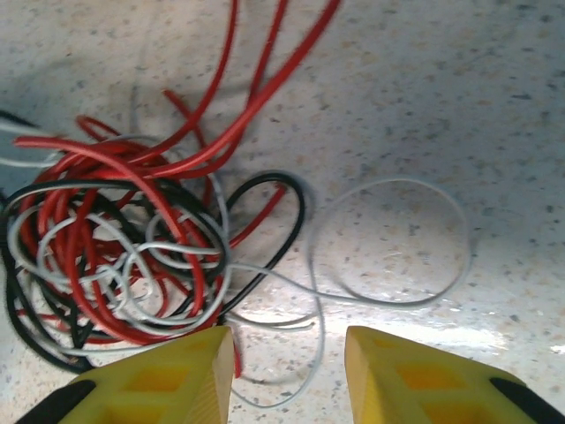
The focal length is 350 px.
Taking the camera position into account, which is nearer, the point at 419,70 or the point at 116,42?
the point at 419,70

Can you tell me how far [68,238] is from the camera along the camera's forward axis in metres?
0.127

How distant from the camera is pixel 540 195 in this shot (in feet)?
0.370

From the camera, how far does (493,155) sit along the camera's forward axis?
11.6cm

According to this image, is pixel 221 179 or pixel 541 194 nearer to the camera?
pixel 541 194

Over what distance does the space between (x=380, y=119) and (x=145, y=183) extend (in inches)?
3.37

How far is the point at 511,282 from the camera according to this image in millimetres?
120

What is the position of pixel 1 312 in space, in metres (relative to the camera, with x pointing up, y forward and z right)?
(-0.067, 0.236, -0.195)

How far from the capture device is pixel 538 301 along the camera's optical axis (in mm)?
118

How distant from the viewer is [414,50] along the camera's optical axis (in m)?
0.119

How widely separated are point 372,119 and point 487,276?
0.230 feet

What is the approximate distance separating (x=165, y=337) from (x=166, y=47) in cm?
12.4

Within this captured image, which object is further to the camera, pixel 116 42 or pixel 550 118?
pixel 116 42

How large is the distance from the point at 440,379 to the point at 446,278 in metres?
0.066

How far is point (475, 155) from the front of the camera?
0.386ft

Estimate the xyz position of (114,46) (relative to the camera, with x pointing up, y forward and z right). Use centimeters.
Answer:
(8.1, 16.3, -8.1)

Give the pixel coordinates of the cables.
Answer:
(124, 238)

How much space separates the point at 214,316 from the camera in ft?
0.485
